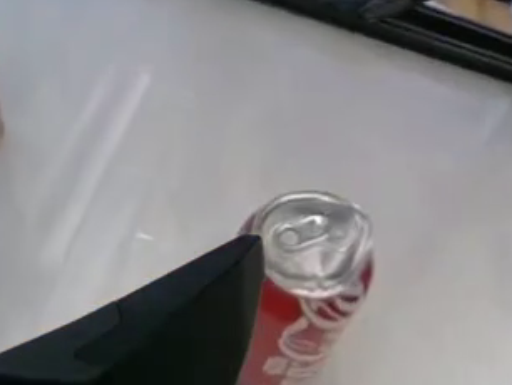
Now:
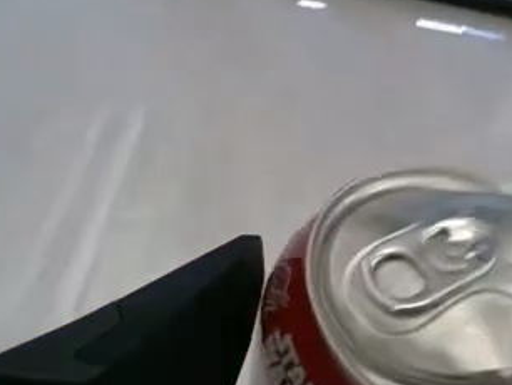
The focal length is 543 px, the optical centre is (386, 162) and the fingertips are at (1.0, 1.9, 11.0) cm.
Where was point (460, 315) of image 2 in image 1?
[309, 254]
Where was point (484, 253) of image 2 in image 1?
[325, 231]
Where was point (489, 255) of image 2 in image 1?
[326, 232]
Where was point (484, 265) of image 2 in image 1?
[324, 235]
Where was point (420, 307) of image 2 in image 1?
[295, 249]
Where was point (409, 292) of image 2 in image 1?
[292, 242]
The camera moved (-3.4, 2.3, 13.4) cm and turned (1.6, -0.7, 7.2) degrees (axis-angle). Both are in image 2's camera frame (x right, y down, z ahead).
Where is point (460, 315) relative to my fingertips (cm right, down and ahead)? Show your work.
In image 1: (309, 254)
Lens distortion: small
Corrected for the turn = (309, 254) rotated by (-1.6, 0.7, -7.2) degrees = (328, 278)
Disparity in x = 328 - 460 = -132 px
Pixels from centre = 328 - 386 = -58 px
Depth = (focal length * move right - pixels from centre * move ahead) / disparity = (543 * (-3.4) - (-58) * 13.4) / (-132) = (-1846.2 - (-777.2)) / (-132) = -1069 / (-132) = 8.1 cm
Right of the camera = (x - centre x) * depth / focal length = (460 - 386) * 8.1 / 543 = 1.1 cm
Down from the camera = (y - centre y) * depth / focal length = (315 - 162) * 8.1 / 543 = 2.3 cm
Offset = (right, down, depth) - fingertips = (1.1, 2.3, 8.1) - (1.0, 1.9, 11.0) = (0.1, 0.4, -2.9) cm
Is that point where the fingertips would close? maybe
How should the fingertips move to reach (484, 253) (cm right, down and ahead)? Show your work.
In image 1: (325, 231)
Lens distortion: small
Corrected for the turn = (325, 231) rotated by (-1.6, 0.7, -7.2) degrees = (342, 253)
Disparity in x = 342 - 484 = -142 px
Pixels from centre = 342 - 386 = -44 px
Depth = (focal length * move right - pixels from centre * move ahead) / disparity = (543 * (-3.4) - (-44) * 13.4) / (-142) = (-1846.2 - (-589.6)) / (-142) = -1256.6 / (-142) = 8.8 cm
Right of the camera = (x - centre x) * depth / focal length = (484 - 386) * 8.8 / 543 = 1.6 cm
Down from the camera = (y - centre y) * depth / focal length = (253 - 162) * 8.8 / 543 = 1.5 cm
Offset = (right, down, depth) - fingertips = (1.6, 1.5, 8.8) - (1.0, 1.9, 11.0) = (0.6, -0.4, -2.2) cm
Is that point where the fingertips would close? maybe
